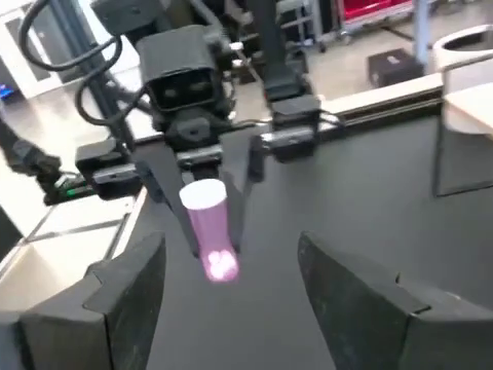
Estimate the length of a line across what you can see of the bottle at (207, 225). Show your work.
Real size ~ 6.5 cm
Endpoints: (200, 180), (217, 281)
Size in the image = sqrt((217 - 200)**2 + (281 - 180)**2) = 102 px
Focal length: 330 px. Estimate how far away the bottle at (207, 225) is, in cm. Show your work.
Distance = focal length * real size / size in the image = 330 * 6.5 / 102 = 21.0 cm
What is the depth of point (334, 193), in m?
0.531
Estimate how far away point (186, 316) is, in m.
0.429
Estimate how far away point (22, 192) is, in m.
3.238
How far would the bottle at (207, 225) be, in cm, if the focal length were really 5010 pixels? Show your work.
Distance = focal length * real size / size in the image = 5010 * 6.5 / 102 = 319.3 cm
